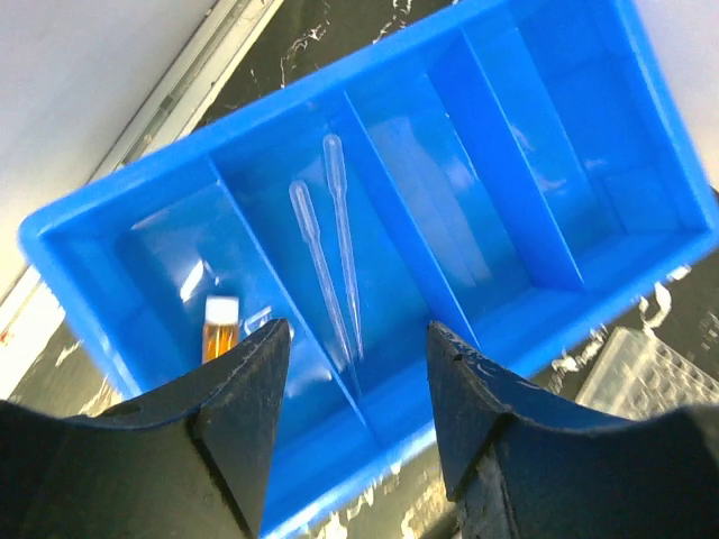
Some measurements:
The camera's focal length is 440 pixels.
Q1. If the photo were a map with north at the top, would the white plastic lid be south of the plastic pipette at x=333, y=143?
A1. yes

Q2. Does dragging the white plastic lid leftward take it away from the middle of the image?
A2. yes

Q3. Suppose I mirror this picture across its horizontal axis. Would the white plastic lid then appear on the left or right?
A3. left

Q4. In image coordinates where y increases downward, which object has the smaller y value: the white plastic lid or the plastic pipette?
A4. the plastic pipette

